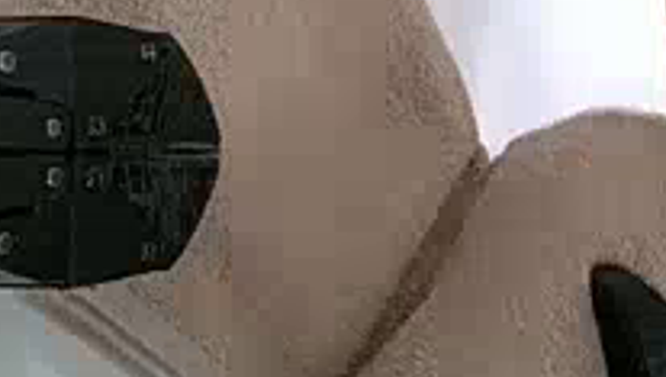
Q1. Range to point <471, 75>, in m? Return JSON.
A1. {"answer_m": 0.365}

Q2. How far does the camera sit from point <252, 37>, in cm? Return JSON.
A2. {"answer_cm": 26.4}

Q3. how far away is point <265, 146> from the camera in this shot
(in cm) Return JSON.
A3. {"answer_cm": 27.3}

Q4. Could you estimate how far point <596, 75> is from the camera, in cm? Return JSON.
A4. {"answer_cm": 45.4}

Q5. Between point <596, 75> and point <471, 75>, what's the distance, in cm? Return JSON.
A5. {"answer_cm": 14.0}

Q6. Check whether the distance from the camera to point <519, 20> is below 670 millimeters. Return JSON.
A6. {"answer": true}

